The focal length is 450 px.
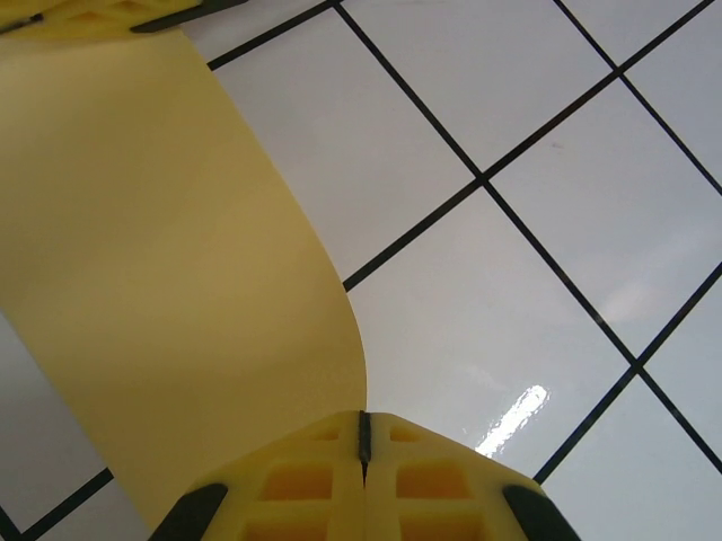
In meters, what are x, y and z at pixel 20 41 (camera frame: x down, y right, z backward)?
(-0.083, -0.121, -0.159)

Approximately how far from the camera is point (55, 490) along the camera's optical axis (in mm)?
133

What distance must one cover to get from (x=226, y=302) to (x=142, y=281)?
0.028 m

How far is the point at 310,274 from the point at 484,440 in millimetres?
88

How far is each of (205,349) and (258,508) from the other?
98mm

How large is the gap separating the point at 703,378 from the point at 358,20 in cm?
21.2

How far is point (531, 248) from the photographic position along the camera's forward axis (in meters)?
0.184

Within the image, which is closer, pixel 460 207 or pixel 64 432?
pixel 64 432

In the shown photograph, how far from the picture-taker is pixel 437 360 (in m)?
0.165

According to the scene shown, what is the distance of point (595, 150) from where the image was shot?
202mm

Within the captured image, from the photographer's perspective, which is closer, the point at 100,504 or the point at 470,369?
the point at 100,504

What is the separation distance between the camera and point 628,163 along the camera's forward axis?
205mm

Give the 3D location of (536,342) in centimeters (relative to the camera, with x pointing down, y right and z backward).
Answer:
(2.7, 7.0, -17.5)

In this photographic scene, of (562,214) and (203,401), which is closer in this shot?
(203,401)

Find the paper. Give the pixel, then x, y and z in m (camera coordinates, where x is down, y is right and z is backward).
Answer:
(169, 282), at (0.003, -0.064, -0.151)

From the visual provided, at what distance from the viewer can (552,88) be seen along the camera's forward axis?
20.5 cm

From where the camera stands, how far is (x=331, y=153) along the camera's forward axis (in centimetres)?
17.5

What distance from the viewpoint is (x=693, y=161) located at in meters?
0.213
